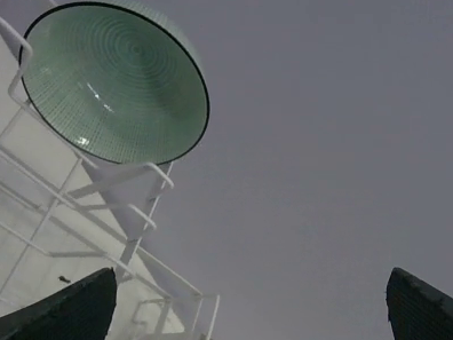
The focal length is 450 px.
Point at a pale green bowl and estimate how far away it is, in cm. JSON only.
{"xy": [114, 79], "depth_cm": 26.3}
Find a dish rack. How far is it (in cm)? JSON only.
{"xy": [5, 219], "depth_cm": 46.9}
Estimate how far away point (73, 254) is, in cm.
52.3
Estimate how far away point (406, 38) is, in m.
0.36
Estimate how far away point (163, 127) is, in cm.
27.9
